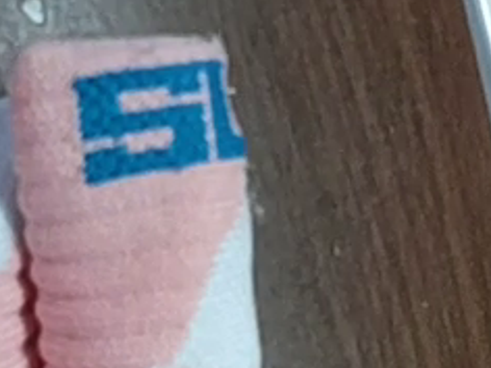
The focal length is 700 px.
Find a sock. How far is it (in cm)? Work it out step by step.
Location: (127, 140)
Endpoints: (43, 331), (254, 314)
Span in the image = √((254 - 43)² + (331 - 314)²) = 212 px
Real span ≈ 2.5 cm
Distance from the camera = focal length × real span / span in the image = 700 × 2.5 / 212 = 8.3 cm
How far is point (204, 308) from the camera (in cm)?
7.9
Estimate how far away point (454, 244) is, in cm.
14.5
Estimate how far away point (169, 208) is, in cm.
7.8
